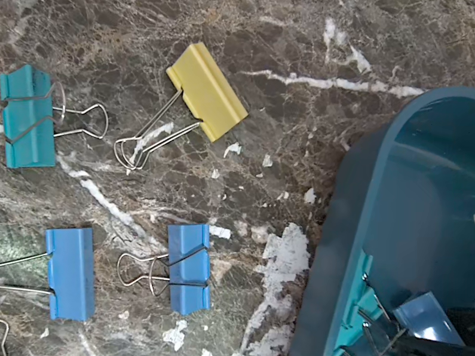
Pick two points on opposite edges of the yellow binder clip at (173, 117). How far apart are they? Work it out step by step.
Real span ≈ 8.0 cm
Endpoints: (119, 162), (223, 76)
Span in the image = √((223 - 119)² + (162 - 76)²) = 135 px
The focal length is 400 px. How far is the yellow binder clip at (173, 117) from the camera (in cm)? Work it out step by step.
Depth = focal length × real span / span in the image = 400 × 8.0 / 135 = 23.7 cm
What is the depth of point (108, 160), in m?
0.251
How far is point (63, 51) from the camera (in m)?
0.243
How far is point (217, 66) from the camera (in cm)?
24.8
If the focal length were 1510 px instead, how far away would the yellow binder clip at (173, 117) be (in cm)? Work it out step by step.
Depth = focal length × real span / span in the image = 1510 × 8.0 / 135 = 89.5 cm
